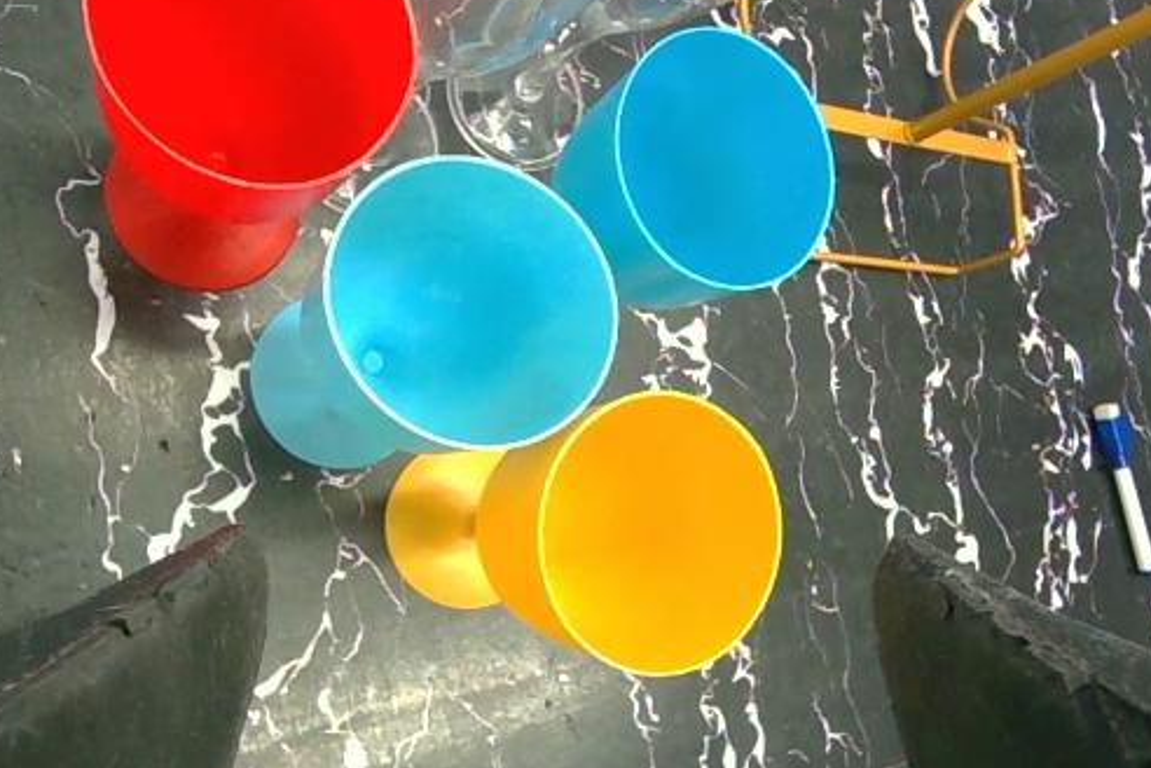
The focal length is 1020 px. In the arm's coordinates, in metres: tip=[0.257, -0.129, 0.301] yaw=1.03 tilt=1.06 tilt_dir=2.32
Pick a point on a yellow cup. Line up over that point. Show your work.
Yellow cup: at (642, 532)
Spot straight below the gripper: (251, 543)
Gap right in the picture ≈ 0.112 m
Gap up in the picture ≈ 0.004 m
Picture right, in the arm's axes = (cos(yaw), sin(yaw)) = (cos(1.03), sin(1.03)) = (0.515, 0.857)
Picture up, in the arm's axes = (-sin(yaw), cos(yaw)) = (-0.857, 0.515)
Move = gap right × picture right + gap up × picture up = 0.112 × (0.515, 0.857) + 0.004 × (-0.857, 0.515) = (0.054, 0.098) m
Goal = tip + move = (0.257, -0.129) + (0.054, 0.098) = (0.311, -0.031) m
Distance to move = √(0.054² + 0.098²) = 0.112 m
Lined up already (within 0.02 m)? 0.112 ≥ 0.02, so no
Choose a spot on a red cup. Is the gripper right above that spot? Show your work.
Red cup: at (242, 40)
Spot straight below the gripper: (251, 543)
Gap right in the picture ≈ -0.027 m
Gap up in the picture ≈ 0.155 m
Picture right, in the arm's axes = (cos(yaw), sin(yaw)) = (cos(1.03), sin(1.03)) = (0.515, 0.857)
Picture up, in the arm's axes = (-sin(yaw), cos(yaw)) = (-0.857, 0.515)
Move = gap right × picture right + gap up × picture up = -0.027 × (0.515, 0.857) + 0.155 × (-0.857, 0.515) = (-0.147, 0.057) m
Goal = tip + move = (0.257, -0.129) + (-0.147, 0.057) = (0.110, -0.072) m
Distance to move = √((-0.147)² + 0.057²) = 0.158 m
Lined up (within 0.02 m)? 0.158 ≥ 0.02, so no
